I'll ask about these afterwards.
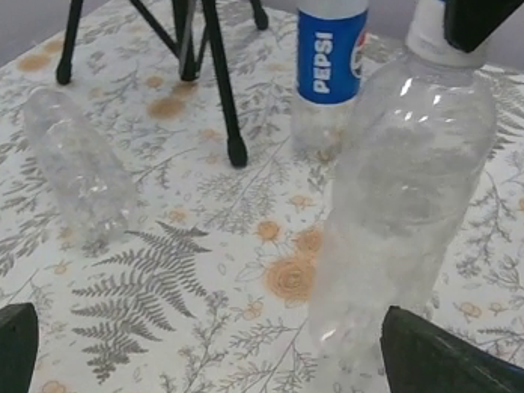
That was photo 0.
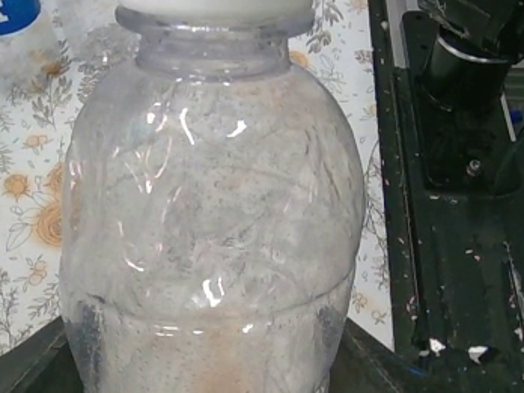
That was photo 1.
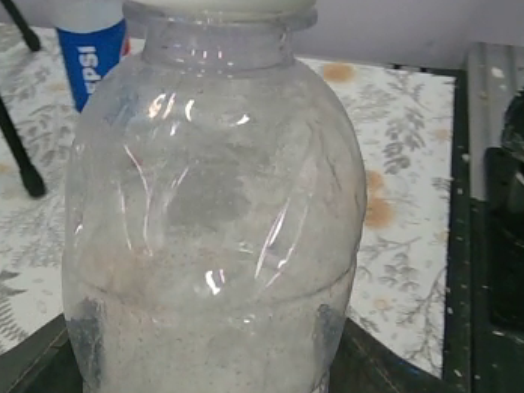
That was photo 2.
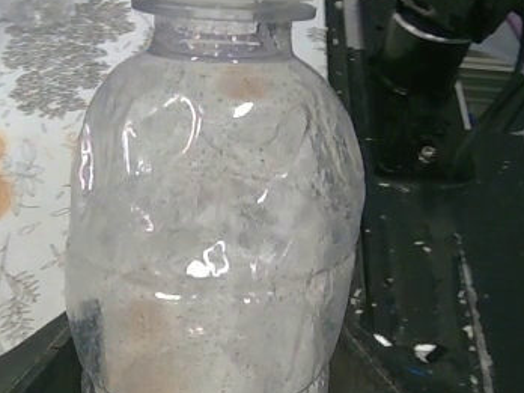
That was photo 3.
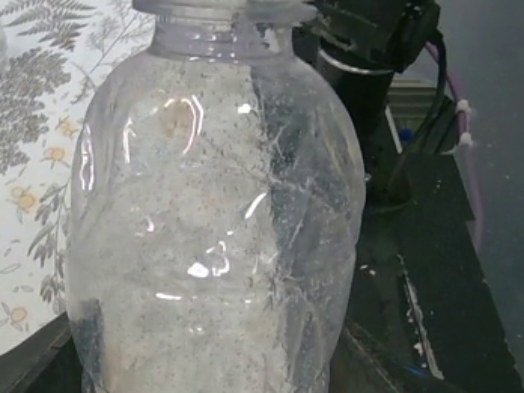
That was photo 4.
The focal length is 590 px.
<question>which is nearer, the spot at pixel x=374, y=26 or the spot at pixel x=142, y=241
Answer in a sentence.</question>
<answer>Of the spot at pixel x=374, y=26 and the spot at pixel x=142, y=241, the lower depth value goes to the spot at pixel x=142, y=241.</answer>
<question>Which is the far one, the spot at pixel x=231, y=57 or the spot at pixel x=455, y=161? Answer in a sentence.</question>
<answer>From the camera's viewpoint, the farther of the spot at pixel x=231, y=57 and the spot at pixel x=455, y=161 is the spot at pixel x=455, y=161.</answer>
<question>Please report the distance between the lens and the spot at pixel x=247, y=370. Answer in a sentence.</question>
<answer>Looking through the camera, the spot at pixel x=247, y=370 is about 0.100 metres away.</answer>
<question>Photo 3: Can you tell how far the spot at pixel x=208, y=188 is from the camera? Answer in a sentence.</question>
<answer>From where the picture was taken, the spot at pixel x=208, y=188 is about 0.094 metres away.</answer>
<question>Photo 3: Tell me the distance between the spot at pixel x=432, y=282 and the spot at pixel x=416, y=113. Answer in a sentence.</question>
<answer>The distance from the spot at pixel x=432, y=282 to the spot at pixel x=416, y=113 is 0.137 metres.</answer>
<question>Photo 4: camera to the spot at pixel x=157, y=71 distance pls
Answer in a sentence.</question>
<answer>Relative to the camera, the spot at pixel x=157, y=71 sits at a depth of 0.098 metres.</answer>
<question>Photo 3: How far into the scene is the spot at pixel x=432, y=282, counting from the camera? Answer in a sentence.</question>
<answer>The spot at pixel x=432, y=282 has a depth from the camera of 0.382 metres.</answer>
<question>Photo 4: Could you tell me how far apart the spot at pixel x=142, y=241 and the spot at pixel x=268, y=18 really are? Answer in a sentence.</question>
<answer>As the crow flies, the spot at pixel x=142, y=241 to the spot at pixel x=268, y=18 is 0.041 metres.</answer>
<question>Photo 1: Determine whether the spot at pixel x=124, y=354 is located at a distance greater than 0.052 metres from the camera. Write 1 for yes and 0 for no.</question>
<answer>1</answer>
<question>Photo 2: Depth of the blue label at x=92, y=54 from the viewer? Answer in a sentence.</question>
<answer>The distance from the camera to the blue label at x=92, y=54 is 0.451 metres.</answer>
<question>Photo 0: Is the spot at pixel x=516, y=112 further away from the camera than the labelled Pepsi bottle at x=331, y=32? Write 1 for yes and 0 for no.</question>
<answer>1</answer>
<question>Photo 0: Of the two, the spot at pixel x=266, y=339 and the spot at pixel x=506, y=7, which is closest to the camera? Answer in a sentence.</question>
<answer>Looking at the spot at pixel x=266, y=339 and the spot at pixel x=506, y=7, the camera sits closer to the spot at pixel x=506, y=7.</answer>
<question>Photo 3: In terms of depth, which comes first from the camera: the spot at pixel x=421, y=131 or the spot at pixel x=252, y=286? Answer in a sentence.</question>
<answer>Of the two, the spot at pixel x=421, y=131 and the spot at pixel x=252, y=286, the one nearest the camera is the spot at pixel x=252, y=286.</answer>
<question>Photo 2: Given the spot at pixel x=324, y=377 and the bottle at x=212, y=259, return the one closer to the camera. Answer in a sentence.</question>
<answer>Between the spot at pixel x=324, y=377 and the bottle at x=212, y=259, the lens is nearest to the bottle at x=212, y=259.</answer>
